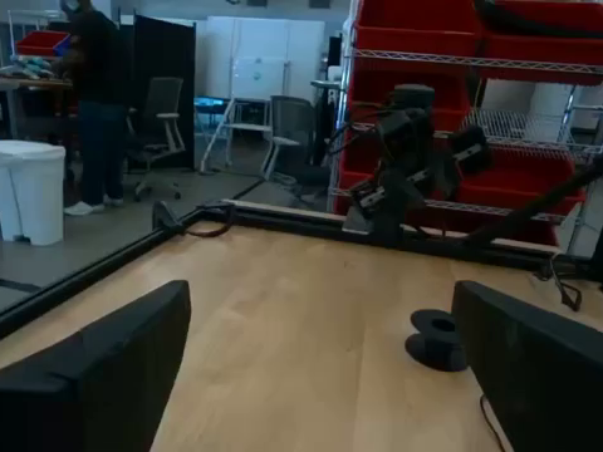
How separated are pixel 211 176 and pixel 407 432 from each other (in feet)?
14.413

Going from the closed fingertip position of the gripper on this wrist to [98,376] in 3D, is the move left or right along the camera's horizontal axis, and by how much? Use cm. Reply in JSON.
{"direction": "left", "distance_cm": 3.8}

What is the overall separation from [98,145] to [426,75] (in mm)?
2415

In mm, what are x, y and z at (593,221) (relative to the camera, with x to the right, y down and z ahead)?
(1656, -25, 2351)

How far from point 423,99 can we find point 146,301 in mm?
582

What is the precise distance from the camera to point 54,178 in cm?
244.3

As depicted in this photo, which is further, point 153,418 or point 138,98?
point 138,98

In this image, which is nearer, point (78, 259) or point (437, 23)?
point (437, 23)

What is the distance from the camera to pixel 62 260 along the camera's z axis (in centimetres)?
232.9

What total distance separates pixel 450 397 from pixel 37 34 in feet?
17.583

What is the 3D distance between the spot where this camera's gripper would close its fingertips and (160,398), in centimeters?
4.7

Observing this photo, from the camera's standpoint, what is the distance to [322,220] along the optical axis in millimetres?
835

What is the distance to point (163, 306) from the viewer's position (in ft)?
0.284

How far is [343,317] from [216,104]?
194.03 inches

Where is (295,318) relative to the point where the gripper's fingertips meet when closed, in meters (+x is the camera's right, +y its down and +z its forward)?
(-0.013, 0.091, 0.379)

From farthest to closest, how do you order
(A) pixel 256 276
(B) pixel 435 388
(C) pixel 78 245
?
1. (C) pixel 78 245
2. (A) pixel 256 276
3. (B) pixel 435 388

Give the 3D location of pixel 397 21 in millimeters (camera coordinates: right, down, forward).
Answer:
(459, -980, 1967)

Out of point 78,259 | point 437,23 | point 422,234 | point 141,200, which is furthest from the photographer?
point 141,200

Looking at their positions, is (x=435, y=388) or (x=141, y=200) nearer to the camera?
(x=435, y=388)

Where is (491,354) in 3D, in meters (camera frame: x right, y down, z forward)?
(0.042, 0.029, 0.091)

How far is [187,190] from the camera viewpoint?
3793 millimetres

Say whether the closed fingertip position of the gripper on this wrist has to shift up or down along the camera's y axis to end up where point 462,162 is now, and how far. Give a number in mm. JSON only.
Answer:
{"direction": "up", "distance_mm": 105}

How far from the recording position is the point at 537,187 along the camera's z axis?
6.624ft

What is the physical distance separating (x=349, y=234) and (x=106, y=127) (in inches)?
112.81

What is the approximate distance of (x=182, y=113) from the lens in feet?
13.443

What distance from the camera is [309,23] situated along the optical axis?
4.632 m

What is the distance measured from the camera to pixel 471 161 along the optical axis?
55.1 cm
